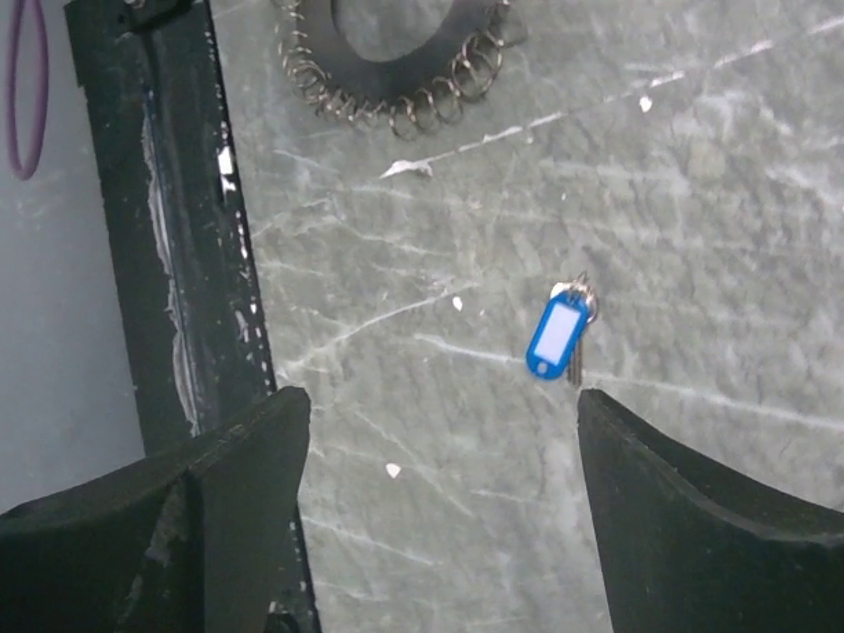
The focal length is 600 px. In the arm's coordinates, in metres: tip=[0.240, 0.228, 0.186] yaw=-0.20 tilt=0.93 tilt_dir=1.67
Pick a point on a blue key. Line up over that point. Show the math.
Blue key: pixel (563, 316)
Spot straight below the gripper: (578, 364)
Gap right in the picture ≈ -0.007 m
Gap up in the picture ≈ 0.025 m
Picture right, in the arm's axes = (cos(yaw), sin(yaw)) = (cos(-0.20), sin(-0.20)) = (0.980, -0.199)
Picture up, in the arm's axes = (-sin(yaw), cos(yaw)) = (0.199, 0.980)
Move = gap right × picture right + gap up × picture up = -0.007 × (0.980, -0.199) + 0.025 × (0.199, 0.980) = (-0.002, 0.026) m
Goal = tip + move = (0.240, 0.228) + (-0.002, 0.026) = (0.238, 0.254) m
Distance to move = √((-0.002)² + 0.026²) = 0.026 m
Lined up before the move (within 0.02 m)? 0.026 ≥ 0.02, so no
